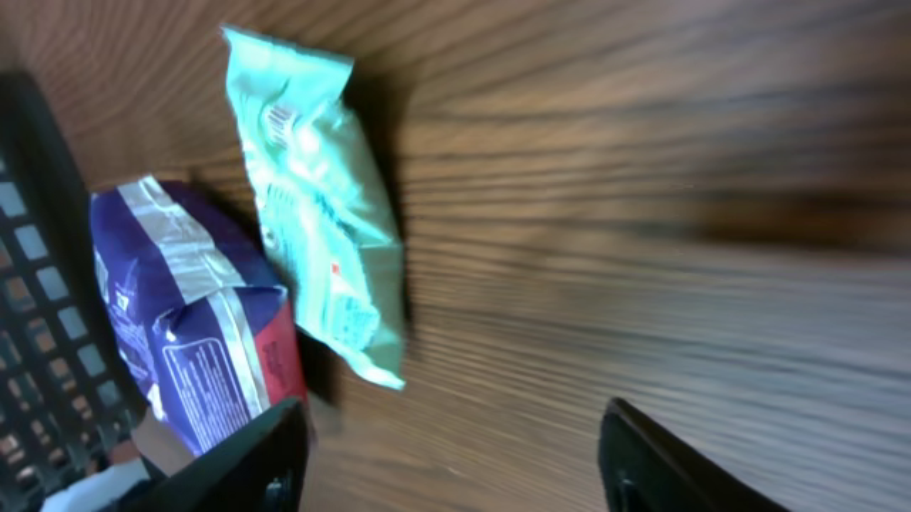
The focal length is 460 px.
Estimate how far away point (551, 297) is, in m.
0.15
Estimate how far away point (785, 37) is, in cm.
9.3
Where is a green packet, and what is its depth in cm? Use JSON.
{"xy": [328, 222], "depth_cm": 16.2}
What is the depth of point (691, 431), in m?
0.14
